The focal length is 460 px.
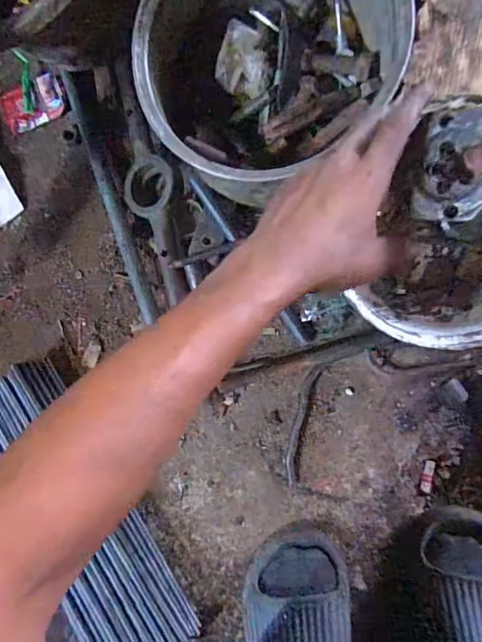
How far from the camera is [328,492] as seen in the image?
0.517 m

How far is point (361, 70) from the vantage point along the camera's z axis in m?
0.474

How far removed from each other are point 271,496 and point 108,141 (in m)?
0.473

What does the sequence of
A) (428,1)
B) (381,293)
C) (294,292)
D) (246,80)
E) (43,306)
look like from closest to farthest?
(294,292) < (428,1) < (246,80) < (381,293) < (43,306)

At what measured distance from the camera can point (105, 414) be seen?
8.68 inches

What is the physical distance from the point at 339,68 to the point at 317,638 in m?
0.571

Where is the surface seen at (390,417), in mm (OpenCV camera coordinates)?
(165, 108, 524)

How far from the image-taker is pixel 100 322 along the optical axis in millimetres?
574

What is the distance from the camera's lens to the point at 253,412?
540 millimetres

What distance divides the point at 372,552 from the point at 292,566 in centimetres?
8.6

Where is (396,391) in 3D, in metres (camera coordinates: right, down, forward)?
(0.171, 0.079, 0.526)

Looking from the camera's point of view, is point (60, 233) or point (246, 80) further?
point (60, 233)

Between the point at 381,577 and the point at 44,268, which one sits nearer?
the point at 381,577

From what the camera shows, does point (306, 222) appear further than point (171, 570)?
No

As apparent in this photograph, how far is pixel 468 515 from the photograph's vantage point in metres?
0.482

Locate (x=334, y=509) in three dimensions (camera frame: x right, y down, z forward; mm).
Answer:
(103, 210, 515)

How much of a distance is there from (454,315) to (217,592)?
0.400 m

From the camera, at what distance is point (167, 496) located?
0.535 metres

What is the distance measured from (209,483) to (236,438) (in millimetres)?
63

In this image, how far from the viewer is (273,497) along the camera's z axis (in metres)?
0.524

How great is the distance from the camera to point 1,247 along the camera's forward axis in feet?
1.963

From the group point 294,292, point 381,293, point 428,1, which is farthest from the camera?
point 381,293

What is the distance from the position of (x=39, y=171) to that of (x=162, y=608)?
55.4cm
